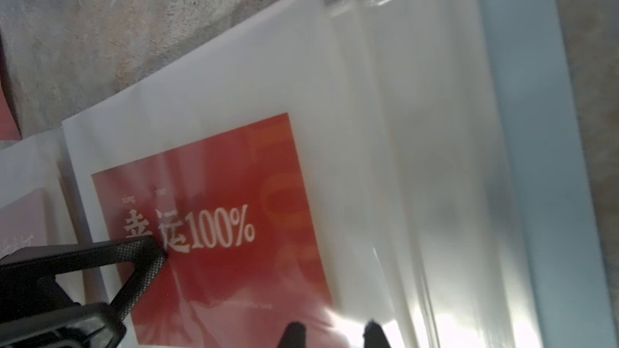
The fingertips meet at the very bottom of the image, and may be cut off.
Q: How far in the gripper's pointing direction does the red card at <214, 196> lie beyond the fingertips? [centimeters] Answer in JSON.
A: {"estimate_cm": 7.4}
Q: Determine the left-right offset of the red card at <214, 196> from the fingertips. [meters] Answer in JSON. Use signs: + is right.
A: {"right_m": -0.058}
